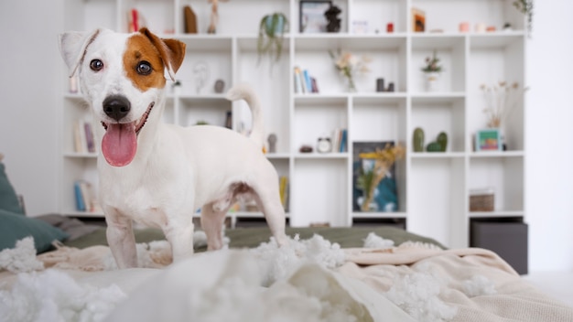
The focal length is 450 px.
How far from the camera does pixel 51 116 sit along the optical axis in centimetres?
316

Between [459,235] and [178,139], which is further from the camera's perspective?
[459,235]

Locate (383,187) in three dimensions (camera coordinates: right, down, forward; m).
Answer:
(0.75, 0.20, 3.49)

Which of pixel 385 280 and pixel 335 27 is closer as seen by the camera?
pixel 385 280

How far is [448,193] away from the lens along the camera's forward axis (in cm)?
361

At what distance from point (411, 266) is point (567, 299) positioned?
195 centimetres

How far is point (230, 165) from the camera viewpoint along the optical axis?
1227 millimetres

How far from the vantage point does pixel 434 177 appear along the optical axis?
142 inches

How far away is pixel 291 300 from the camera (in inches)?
15.8

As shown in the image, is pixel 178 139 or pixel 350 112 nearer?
pixel 178 139

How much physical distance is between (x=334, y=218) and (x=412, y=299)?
9.37 feet

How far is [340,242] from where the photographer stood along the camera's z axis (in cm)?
174

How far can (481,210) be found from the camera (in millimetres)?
3346

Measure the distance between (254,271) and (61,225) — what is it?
2.02 metres

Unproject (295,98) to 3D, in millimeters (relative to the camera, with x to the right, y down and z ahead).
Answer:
(63, -457, 3291)

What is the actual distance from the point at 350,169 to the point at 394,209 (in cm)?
52

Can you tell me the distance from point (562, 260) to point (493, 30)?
186 cm

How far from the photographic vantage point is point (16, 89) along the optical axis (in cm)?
304

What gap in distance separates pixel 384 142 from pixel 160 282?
3.36m

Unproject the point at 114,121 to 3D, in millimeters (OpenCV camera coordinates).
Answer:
(-314, -73, 825)

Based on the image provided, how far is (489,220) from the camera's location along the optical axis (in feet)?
11.1
